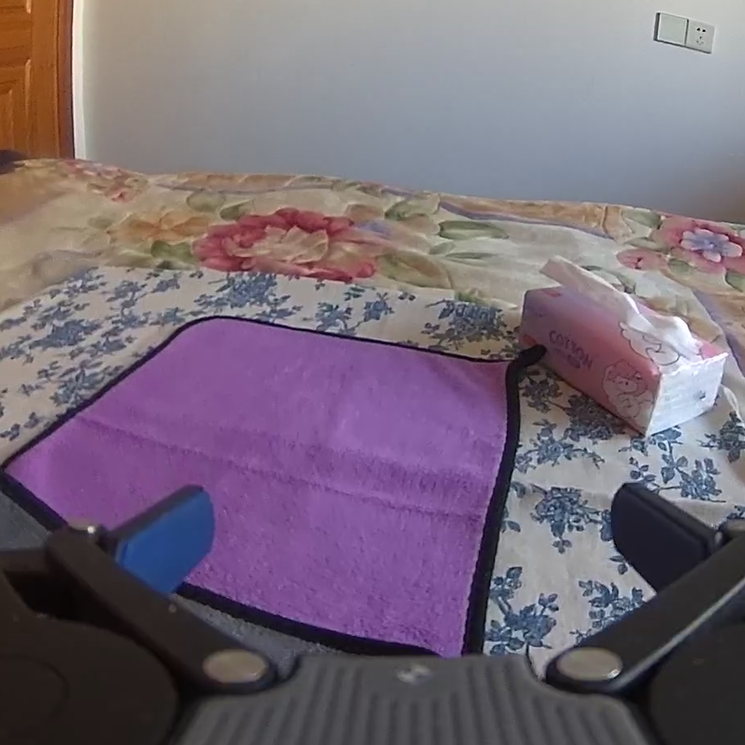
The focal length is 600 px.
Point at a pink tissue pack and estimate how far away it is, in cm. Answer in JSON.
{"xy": [636, 359], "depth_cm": 40.4}
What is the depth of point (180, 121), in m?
1.76
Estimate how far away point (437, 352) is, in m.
0.49
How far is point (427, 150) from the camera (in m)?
1.68
